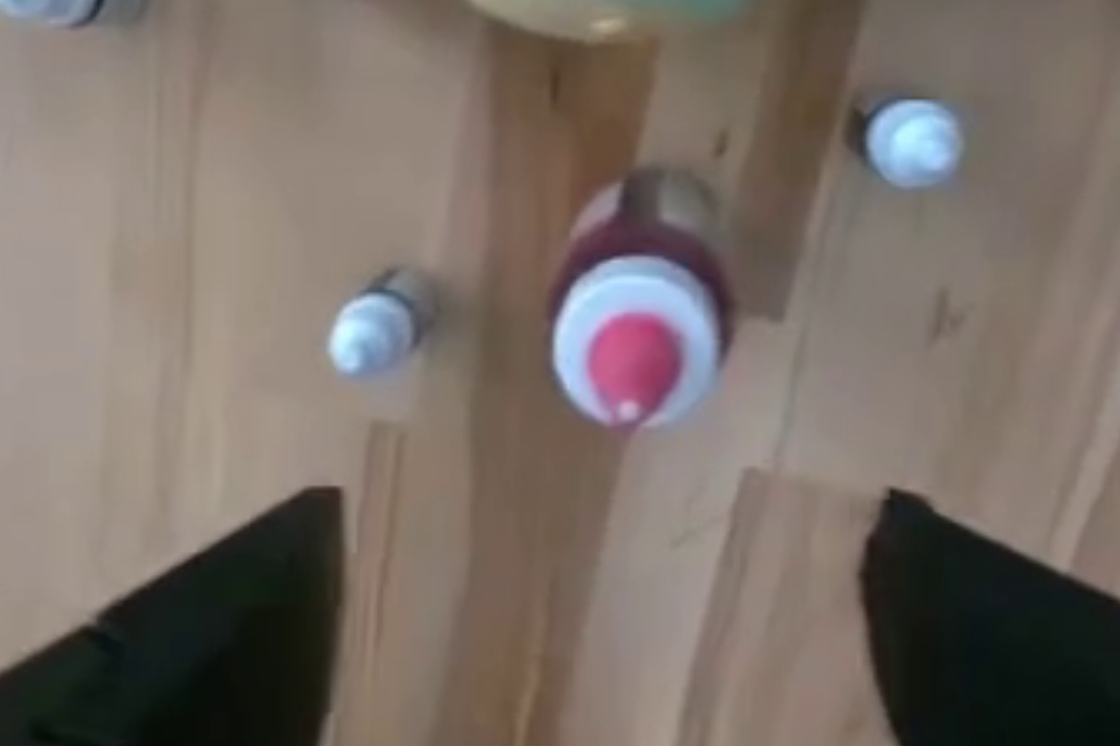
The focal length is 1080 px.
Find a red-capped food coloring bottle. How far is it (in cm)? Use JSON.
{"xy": [638, 324], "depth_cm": 17.1}
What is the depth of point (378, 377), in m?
0.286
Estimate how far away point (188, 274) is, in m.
0.283
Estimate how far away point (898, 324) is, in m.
0.264
